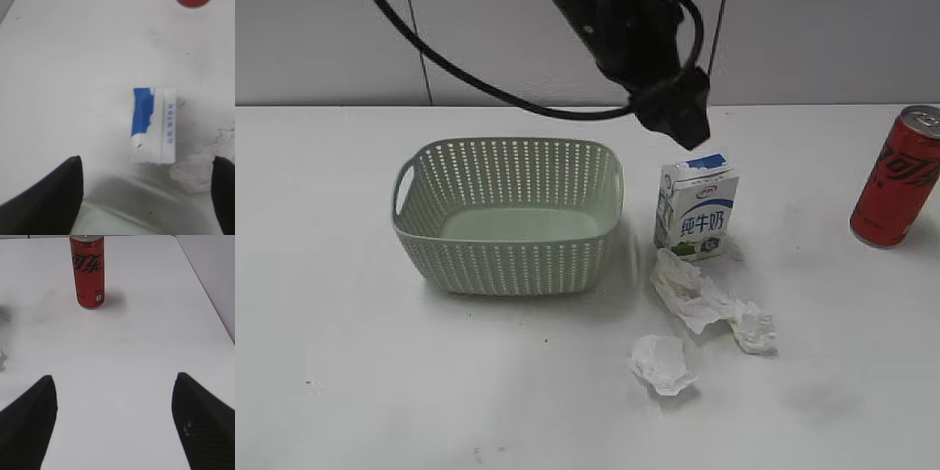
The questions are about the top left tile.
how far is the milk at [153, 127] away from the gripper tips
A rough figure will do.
0.07 m
